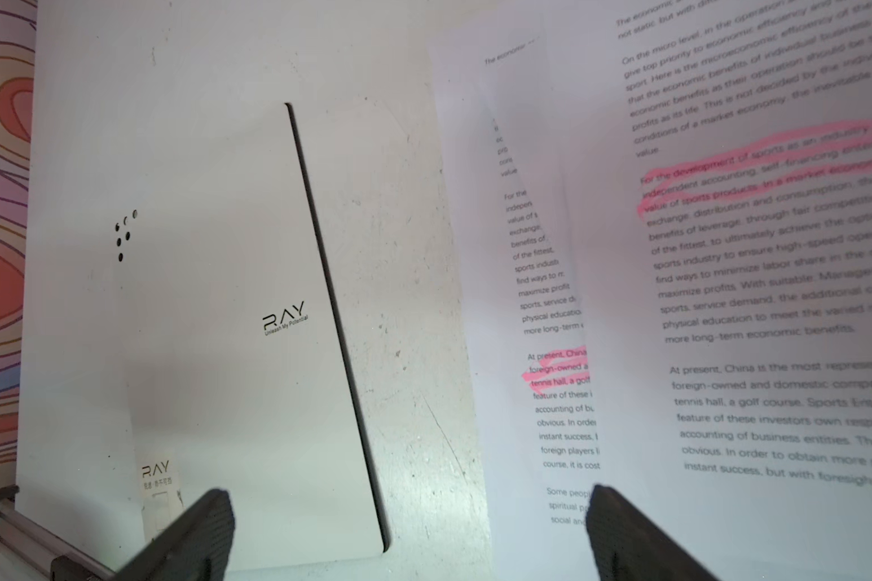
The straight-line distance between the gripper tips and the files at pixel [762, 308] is 17.1 cm.
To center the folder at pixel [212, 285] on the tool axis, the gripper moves 16.6 cm left and 5.5 cm down.
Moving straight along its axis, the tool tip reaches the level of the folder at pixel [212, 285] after 23.8 cm.
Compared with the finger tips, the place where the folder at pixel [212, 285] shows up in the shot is higher.
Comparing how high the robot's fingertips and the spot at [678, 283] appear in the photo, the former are lower.
